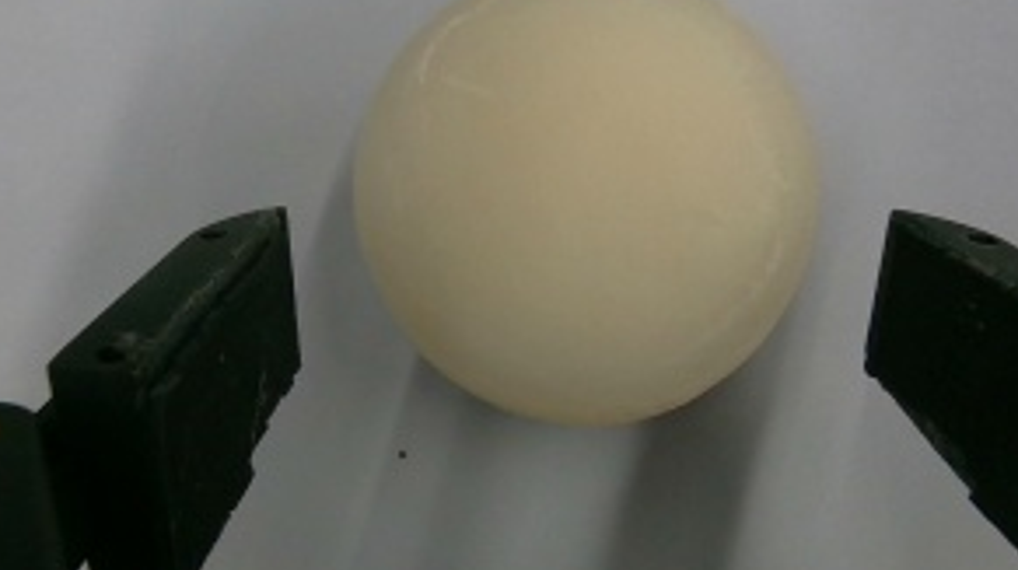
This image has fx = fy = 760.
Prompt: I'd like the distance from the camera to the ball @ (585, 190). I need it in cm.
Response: It's about 9.8 cm away.

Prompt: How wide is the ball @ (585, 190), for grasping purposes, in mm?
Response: Something like 64 mm.

